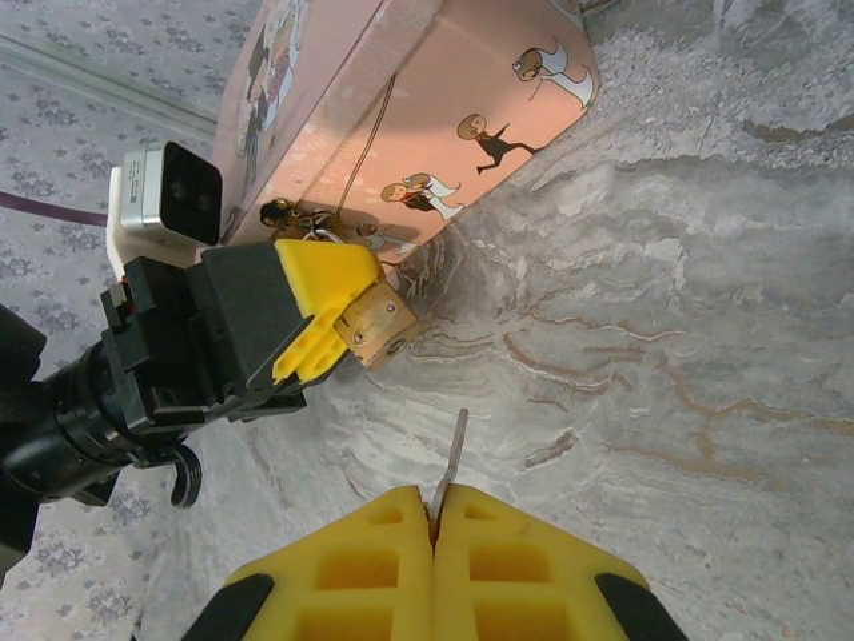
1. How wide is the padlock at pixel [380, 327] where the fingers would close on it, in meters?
around 0.029 meters
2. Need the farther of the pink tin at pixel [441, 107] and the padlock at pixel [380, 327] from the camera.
the padlock
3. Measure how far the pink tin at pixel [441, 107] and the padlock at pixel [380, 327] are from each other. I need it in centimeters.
around 8.8 centimeters
